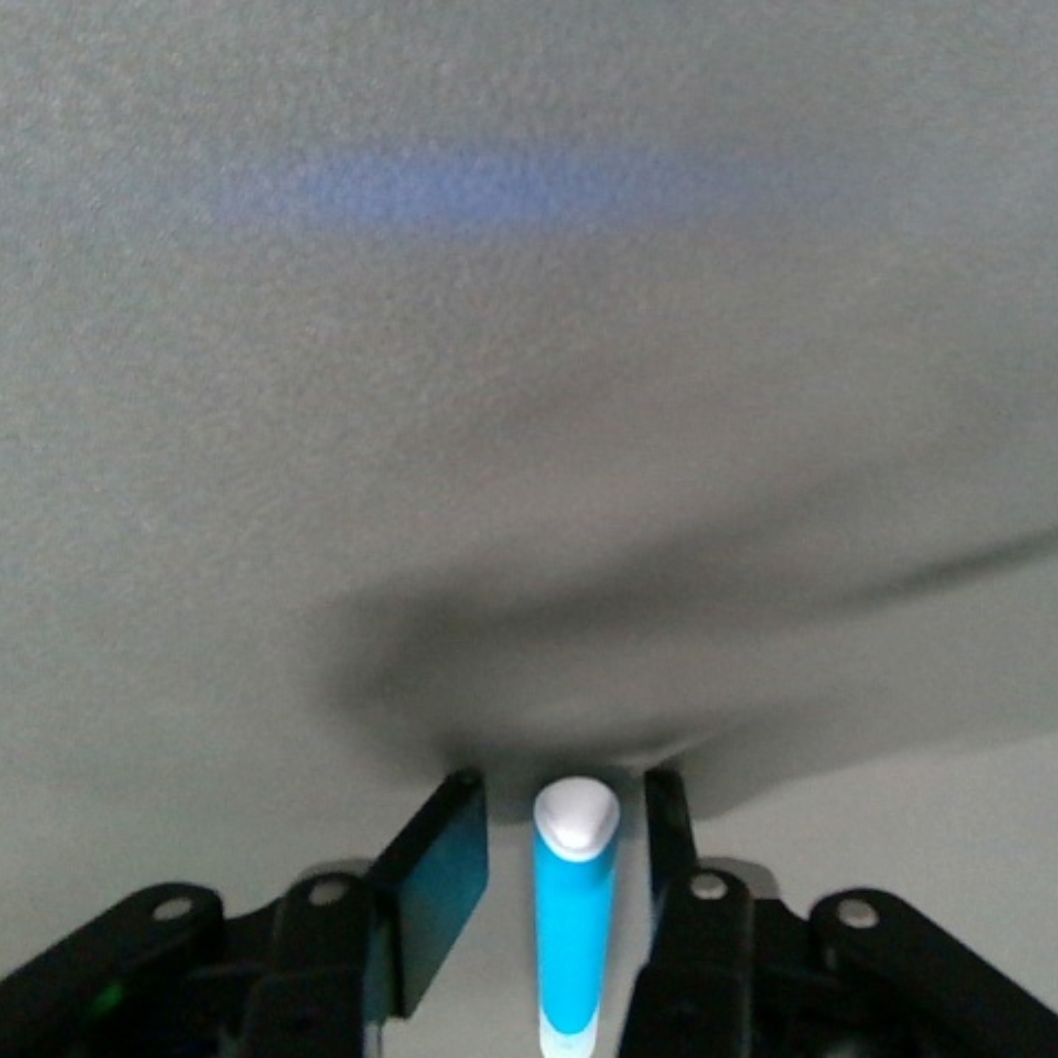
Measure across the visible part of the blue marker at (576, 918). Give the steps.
True size ≈ 1.4 cm
Endpoints: (536, 918), (609, 918)
Size in pixels = 609 − 536 = 73 px
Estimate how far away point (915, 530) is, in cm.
11.6
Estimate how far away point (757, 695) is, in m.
0.139
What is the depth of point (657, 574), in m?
0.118
